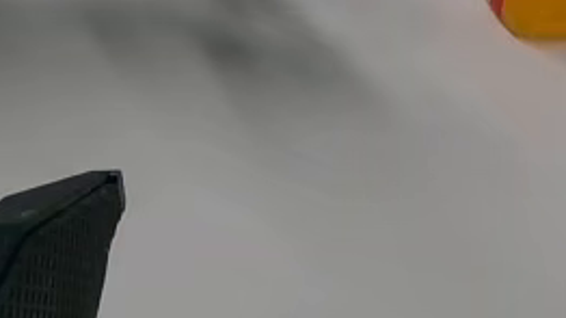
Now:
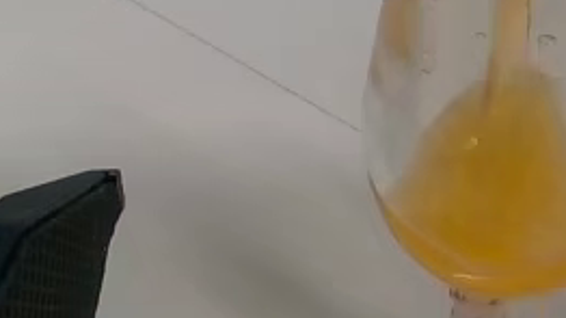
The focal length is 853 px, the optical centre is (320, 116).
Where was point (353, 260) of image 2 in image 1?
out of view
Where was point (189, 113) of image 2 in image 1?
out of view
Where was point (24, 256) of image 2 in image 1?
on the gripper
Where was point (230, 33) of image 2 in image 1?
out of view
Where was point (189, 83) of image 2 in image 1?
out of view
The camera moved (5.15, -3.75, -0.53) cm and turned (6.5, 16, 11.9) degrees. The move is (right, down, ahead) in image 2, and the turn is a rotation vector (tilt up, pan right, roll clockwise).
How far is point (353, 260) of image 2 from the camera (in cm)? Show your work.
Match in image 1: out of view, so can't triangulate
Depth ≈ 34.0 cm
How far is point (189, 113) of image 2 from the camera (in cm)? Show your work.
Match in image 1: out of view, so can't triangulate
Depth ≈ 43.6 cm
